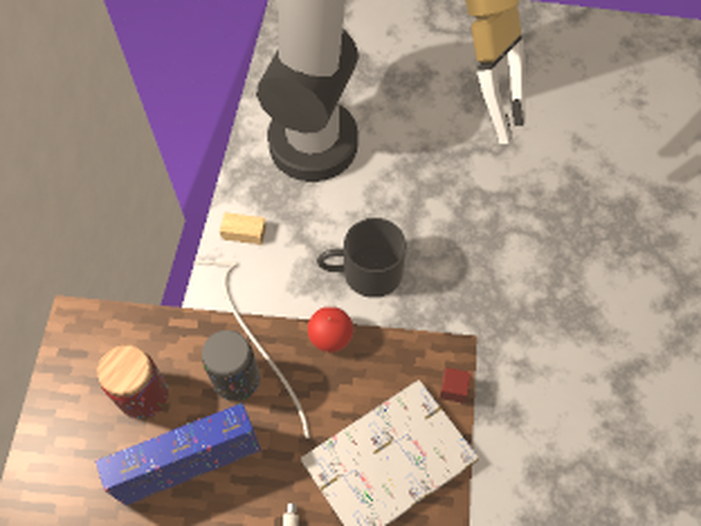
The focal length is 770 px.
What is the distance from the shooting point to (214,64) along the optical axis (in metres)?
2.477

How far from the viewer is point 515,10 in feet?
3.111

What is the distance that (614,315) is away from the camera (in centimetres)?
105.4

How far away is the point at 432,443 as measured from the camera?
954 mm

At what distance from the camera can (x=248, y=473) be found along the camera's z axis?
0.950 metres

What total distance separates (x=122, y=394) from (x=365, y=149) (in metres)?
0.522

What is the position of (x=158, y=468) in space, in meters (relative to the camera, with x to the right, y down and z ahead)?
(-0.219, 0.234, 0.863)

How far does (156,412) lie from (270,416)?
147 millimetres

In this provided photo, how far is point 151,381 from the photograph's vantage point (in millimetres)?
926

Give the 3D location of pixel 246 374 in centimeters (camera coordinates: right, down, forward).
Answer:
(-12.7, 13.5, 92.9)

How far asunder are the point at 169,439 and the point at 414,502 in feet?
0.991

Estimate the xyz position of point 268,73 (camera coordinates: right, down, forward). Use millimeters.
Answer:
(-106, -242, 1008)

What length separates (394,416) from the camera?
97.1cm

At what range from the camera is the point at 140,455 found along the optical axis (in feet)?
2.853

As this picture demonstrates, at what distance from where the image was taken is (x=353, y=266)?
1.010 m

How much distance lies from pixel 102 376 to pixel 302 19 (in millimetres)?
479
